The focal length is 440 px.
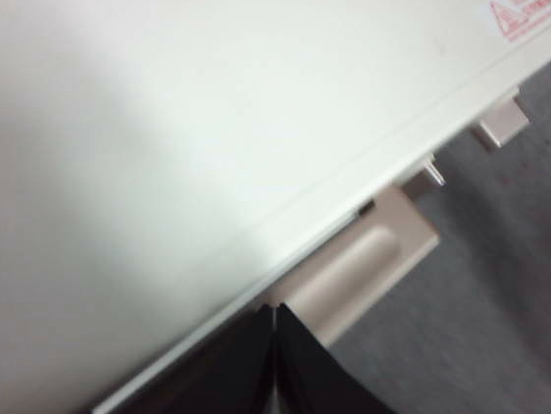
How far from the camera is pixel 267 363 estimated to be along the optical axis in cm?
9.5

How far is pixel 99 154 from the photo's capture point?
11.7cm

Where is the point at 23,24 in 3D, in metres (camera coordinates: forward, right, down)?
(0.124, -0.070, -0.051)

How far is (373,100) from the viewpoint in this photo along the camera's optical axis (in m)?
0.149

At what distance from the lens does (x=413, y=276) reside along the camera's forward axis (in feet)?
1.224

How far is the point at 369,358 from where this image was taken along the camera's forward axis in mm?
334

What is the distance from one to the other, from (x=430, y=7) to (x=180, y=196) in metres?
0.127

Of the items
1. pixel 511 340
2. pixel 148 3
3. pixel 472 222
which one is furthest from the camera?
pixel 472 222

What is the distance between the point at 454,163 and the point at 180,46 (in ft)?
1.196

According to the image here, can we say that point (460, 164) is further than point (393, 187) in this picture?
Yes

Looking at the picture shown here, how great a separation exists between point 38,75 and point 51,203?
37 millimetres

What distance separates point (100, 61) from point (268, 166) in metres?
0.055

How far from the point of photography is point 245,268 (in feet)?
0.382

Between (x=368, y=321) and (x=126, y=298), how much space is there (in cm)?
27.1

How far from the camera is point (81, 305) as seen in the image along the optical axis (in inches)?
4.08

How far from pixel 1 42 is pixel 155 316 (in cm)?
8.5

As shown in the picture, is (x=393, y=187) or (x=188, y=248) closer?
(x=188, y=248)

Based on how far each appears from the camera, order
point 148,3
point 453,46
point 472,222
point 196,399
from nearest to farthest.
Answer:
point 196,399 < point 148,3 < point 453,46 < point 472,222

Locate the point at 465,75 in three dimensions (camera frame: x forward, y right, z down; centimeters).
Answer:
(16.7, 7.0, -4.9)

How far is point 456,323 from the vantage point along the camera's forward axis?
36.6 cm

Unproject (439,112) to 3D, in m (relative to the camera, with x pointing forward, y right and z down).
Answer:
(0.156, 0.057, -0.033)

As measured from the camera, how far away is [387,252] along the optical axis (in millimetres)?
144

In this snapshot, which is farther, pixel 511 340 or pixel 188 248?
pixel 511 340
